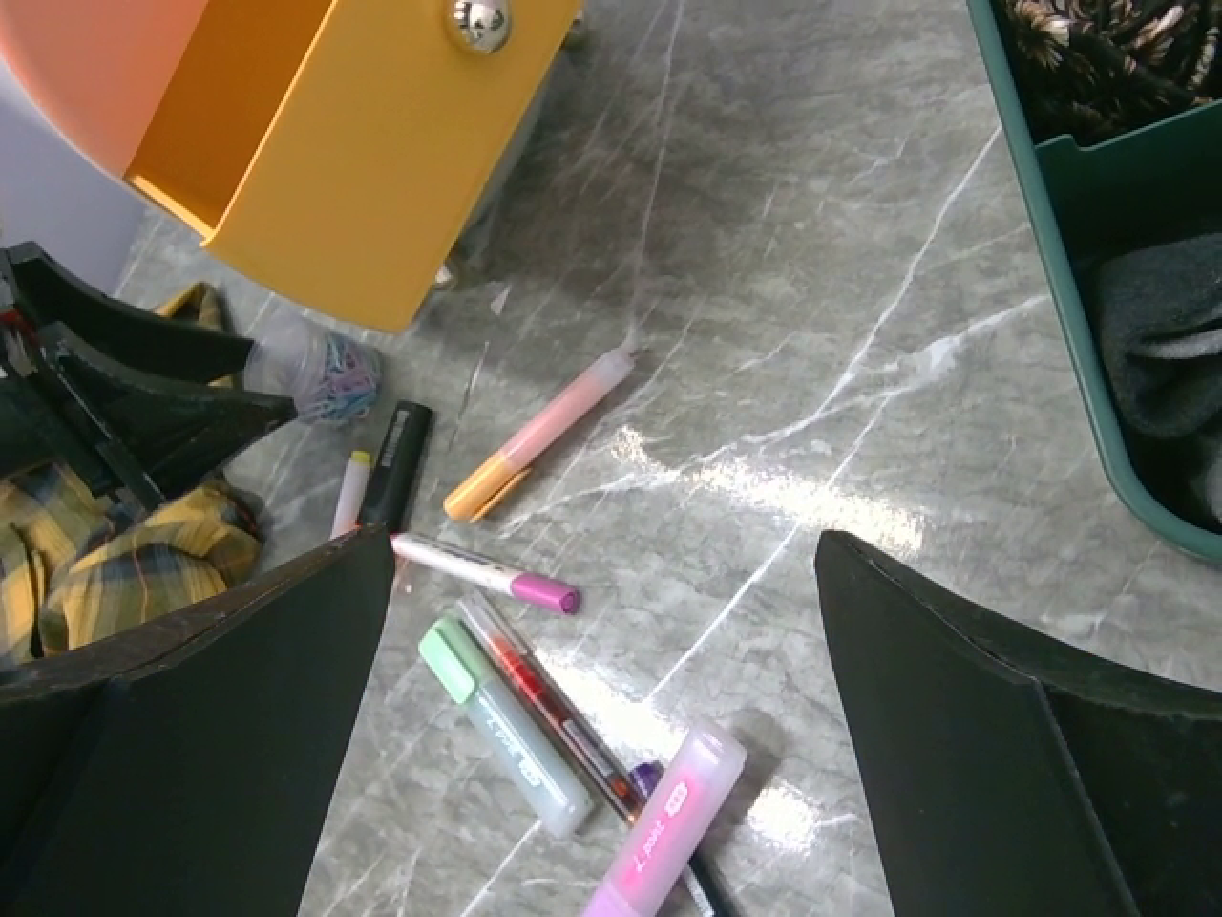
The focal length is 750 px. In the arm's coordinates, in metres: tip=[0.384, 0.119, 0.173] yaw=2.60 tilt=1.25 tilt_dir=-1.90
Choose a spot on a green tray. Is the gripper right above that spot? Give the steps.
Green tray: pixel (1068, 287)
Spot straight below the gripper: (846, 616)
Error right in the image ≈ 0.088 m
Error up in the image ≈ 0.068 m
Image right, in the arm's axes = (cos(yaw), sin(yaw)) = (cos(2.60), sin(2.60)) = (-0.857, 0.516)
Image up, in the arm's axes = (-sin(yaw), cos(yaw)) = (-0.516, -0.857)
Move = error right * image right + error up * image up = 0.088 * (-0.857, 0.516) + 0.068 * (-0.516, -0.857) = (-0.111, -0.013) m
Goal = tip + move = (0.384, 0.119) + (-0.111, -0.013) = (0.273, 0.106) m
Distance to move = sqrt((-0.111)^2 + (-0.013)^2) = 0.112 m
Lined up (within 0.02 m)? 0.112 >= 0.02, so no
